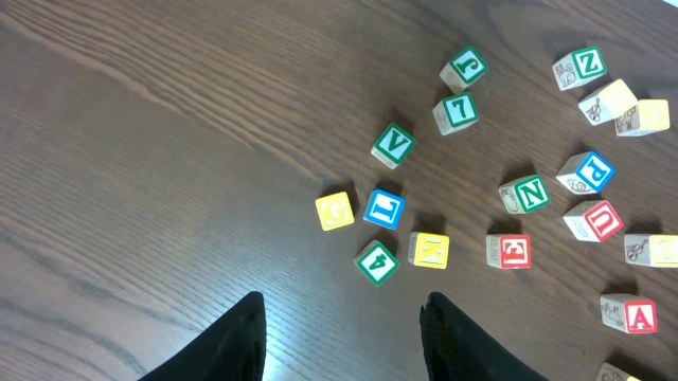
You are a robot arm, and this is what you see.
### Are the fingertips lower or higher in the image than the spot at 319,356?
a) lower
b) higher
b) higher

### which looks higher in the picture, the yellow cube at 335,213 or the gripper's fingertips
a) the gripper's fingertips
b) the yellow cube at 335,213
b) the yellow cube at 335,213

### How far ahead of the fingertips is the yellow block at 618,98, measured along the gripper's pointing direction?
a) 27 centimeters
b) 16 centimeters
a) 27 centimeters

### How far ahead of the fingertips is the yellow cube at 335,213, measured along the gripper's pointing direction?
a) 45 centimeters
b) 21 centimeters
b) 21 centimeters

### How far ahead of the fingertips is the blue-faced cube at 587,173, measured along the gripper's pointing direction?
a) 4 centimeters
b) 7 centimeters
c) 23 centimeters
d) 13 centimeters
c) 23 centimeters

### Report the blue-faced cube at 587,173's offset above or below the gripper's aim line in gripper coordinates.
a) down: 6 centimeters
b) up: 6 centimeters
a) down: 6 centimeters

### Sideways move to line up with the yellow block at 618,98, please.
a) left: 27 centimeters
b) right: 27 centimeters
b) right: 27 centimeters

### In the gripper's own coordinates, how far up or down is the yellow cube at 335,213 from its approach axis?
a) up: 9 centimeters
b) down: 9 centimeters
b) down: 9 centimeters

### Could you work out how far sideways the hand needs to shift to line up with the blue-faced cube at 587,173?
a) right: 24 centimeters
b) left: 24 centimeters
a) right: 24 centimeters

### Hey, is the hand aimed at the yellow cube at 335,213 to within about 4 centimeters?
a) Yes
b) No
b) No

